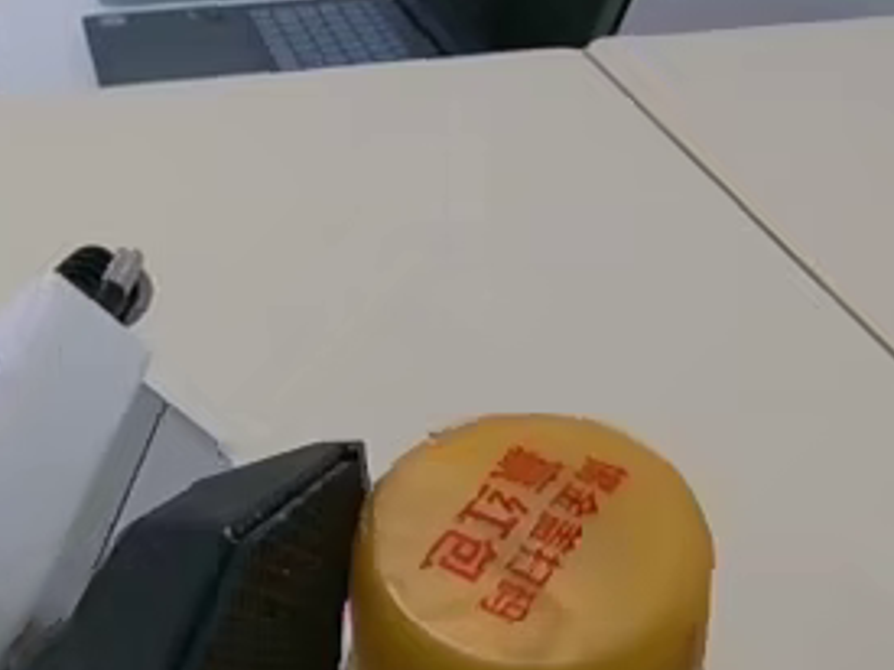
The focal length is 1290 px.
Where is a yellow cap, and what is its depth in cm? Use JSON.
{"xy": [538, 554], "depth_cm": 9.3}
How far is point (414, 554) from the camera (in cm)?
9.2
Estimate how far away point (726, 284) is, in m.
0.425
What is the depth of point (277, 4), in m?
0.987
